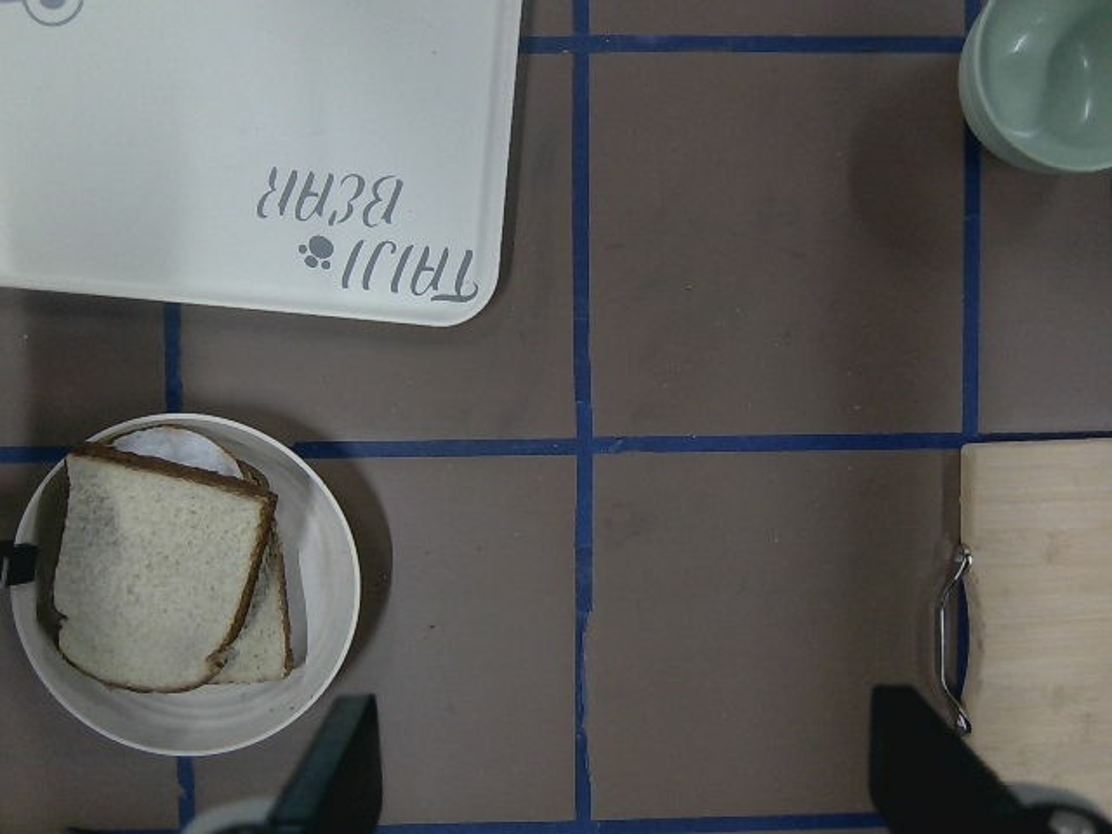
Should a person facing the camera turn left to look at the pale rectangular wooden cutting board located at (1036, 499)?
Yes
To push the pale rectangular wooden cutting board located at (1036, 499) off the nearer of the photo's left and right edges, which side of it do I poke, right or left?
Left
